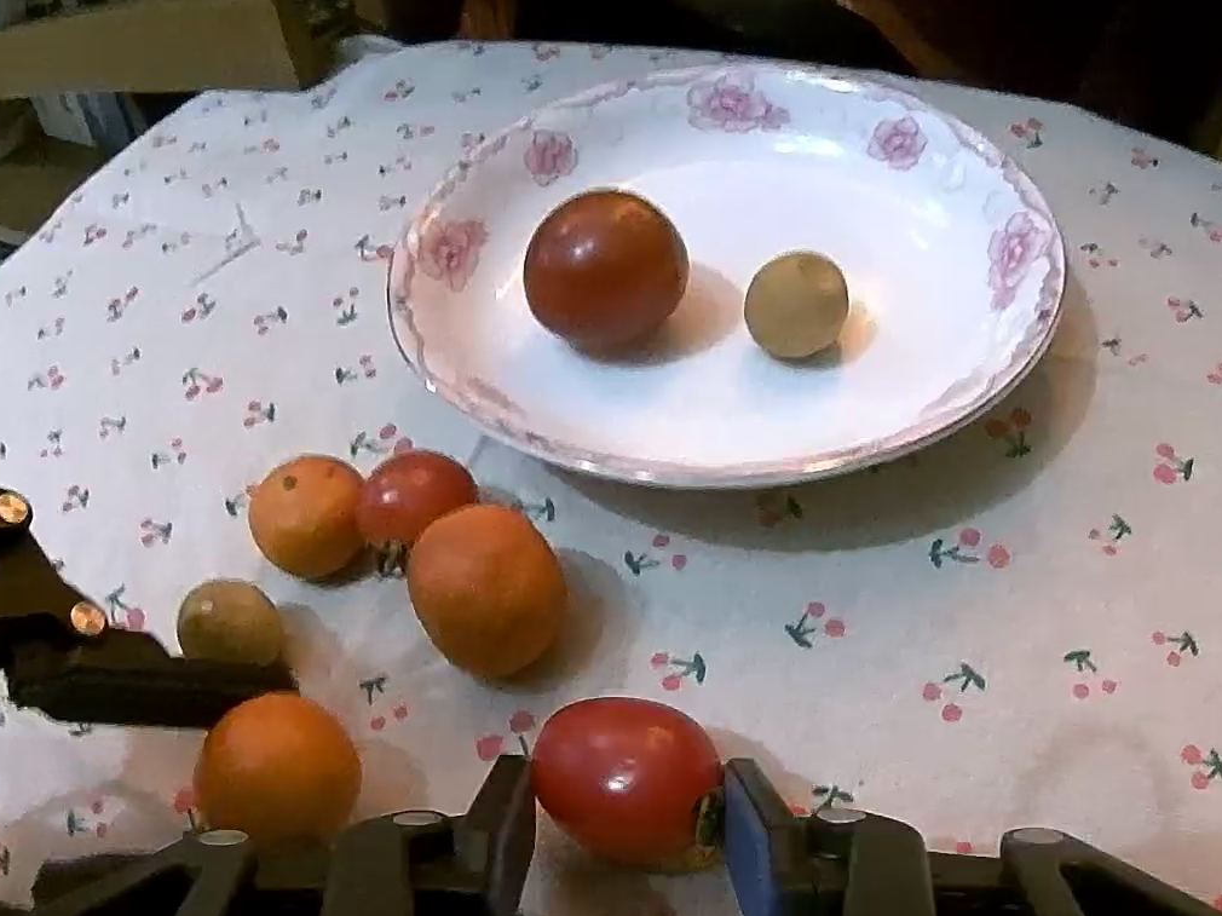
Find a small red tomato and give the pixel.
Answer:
x=418, y=497
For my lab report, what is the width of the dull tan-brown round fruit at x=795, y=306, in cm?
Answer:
roughly 2.7 centimetres
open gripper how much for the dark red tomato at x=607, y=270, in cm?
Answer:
Roughly 4.3 centimetres.
